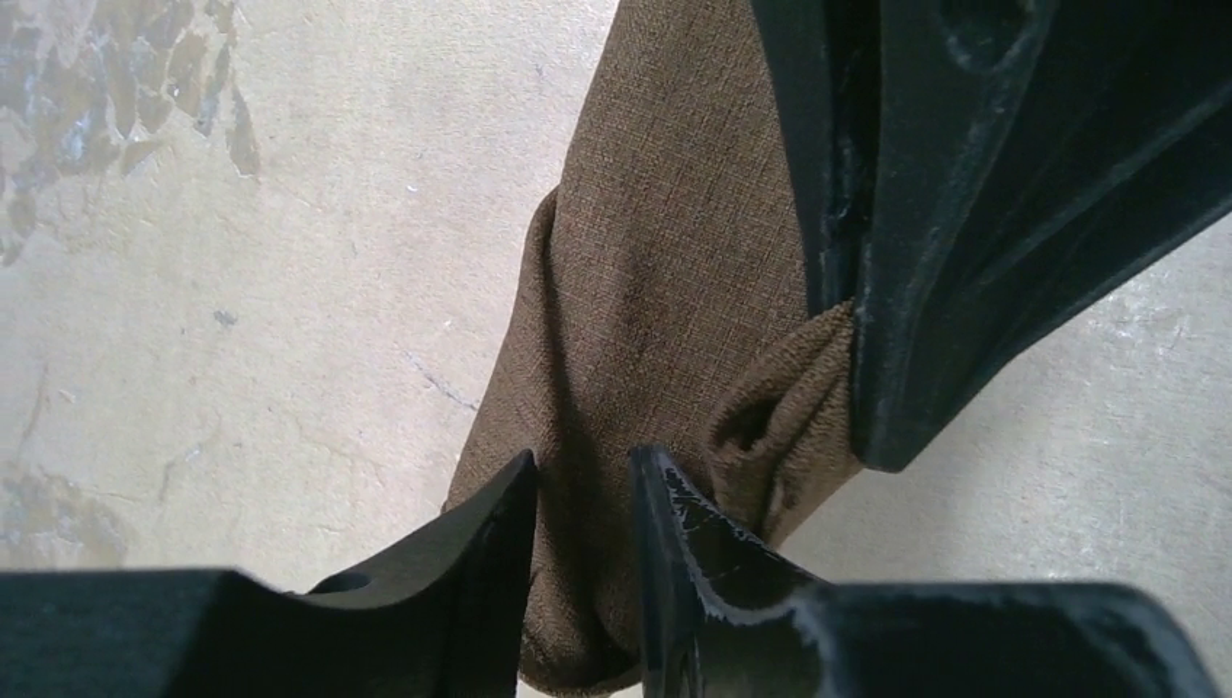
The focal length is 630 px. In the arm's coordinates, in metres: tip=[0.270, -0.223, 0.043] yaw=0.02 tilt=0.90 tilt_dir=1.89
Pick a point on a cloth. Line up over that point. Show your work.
Cloth: pixel (664, 349)
Spot straight below the gripper: (608, 454)
Gap right in the image: about 0.014 m
Gap up in the image: about 0.026 m
Image right, in the arm's axes = (cos(yaw), sin(yaw)) = (cos(0.02), sin(0.02)) = (1.000, 0.020)
Image up, in the arm's axes = (-sin(yaw), cos(yaw)) = (-0.020, 1.000)
Move = gap right * image right + gap up * image up = 0.014 * (1.000, 0.020) + 0.026 * (-0.020, 1.000) = (0.013, 0.026) m
New position = tip + move = (0.270, -0.223) + (0.013, 0.026) = (0.283, -0.197) m
Length of the move = sqrt(0.013^2 + 0.026^2) = 0.029 m
Lined up before moving (within 0.02 m)? 0.029 >= 0.02, so no
